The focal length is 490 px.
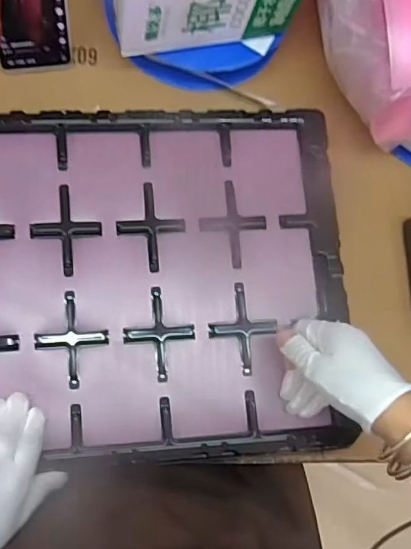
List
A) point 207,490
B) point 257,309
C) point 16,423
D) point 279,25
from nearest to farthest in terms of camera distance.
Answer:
point 16,423
point 207,490
point 257,309
point 279,25

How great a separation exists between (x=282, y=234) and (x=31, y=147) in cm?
26.1

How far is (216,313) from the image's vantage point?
48.0 cm

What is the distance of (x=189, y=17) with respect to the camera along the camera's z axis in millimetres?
499

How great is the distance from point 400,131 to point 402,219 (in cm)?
10.2

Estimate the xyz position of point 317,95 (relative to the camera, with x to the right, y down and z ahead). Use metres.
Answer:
(0.123, -0.200, 0.602)

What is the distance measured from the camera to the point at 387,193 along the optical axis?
60.2cm

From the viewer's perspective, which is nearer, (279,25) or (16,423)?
(16,423)

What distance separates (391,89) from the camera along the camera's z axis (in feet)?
1.52

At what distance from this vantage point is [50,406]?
0.42m

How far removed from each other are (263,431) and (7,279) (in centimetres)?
27.9

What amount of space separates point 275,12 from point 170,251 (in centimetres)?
26.0

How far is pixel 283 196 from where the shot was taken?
20.51 inches

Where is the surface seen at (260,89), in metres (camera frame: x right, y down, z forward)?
(0.061, -0.212, 0.608)

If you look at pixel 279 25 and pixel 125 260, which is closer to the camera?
pixel 125 260

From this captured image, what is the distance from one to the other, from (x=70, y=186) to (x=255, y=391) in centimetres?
26.5

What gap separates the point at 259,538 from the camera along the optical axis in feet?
1.16

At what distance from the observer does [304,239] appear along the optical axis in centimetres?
51.7

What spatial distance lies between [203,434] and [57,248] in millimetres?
222

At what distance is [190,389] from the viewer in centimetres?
46.0

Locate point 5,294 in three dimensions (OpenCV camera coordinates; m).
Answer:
(-0.186, 0.019, 0.440)

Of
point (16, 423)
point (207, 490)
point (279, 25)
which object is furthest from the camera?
point (279, 25)

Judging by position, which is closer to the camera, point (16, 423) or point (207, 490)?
point (16, 423)
